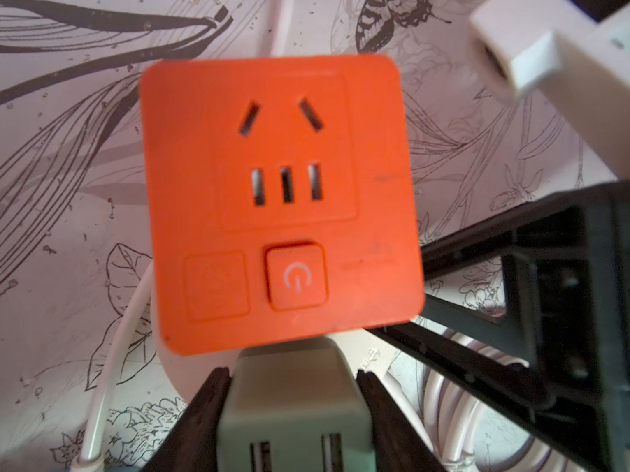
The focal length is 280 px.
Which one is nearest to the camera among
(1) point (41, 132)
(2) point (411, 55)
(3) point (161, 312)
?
(3) point (161, 312)

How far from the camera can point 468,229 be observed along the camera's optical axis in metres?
0.10

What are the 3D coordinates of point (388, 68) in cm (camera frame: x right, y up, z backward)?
(1.9, 4.1, -7.2)

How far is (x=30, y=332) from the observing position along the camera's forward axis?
0.12 m

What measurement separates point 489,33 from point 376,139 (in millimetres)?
57

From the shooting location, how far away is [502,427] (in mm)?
175

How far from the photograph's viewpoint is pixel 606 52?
0.08m

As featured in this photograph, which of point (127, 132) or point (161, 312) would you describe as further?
point (127, 132)

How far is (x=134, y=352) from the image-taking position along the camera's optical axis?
0.13m

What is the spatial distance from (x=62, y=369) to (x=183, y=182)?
128 mm

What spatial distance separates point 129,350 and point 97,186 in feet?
0.25

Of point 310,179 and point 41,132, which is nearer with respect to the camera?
point 310,179

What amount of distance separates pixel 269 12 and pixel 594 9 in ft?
0.45

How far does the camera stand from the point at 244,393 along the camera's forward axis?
0.07m

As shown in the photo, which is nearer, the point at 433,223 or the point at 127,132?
the point at 127,132

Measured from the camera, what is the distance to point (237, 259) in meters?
0.06

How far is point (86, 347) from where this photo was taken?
124 millimetres

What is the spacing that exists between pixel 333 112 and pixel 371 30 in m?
0.13

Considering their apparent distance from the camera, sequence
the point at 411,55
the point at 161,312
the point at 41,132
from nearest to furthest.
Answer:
1. the point at 161,312
2. the point at 41,132
3. the point at 411,55

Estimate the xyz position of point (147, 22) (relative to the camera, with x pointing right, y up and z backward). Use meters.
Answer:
(-0.086, 0.103, -0.134)

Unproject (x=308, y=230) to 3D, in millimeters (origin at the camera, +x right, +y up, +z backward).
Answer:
(-2, 1, -65)

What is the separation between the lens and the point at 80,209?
125 millimetres
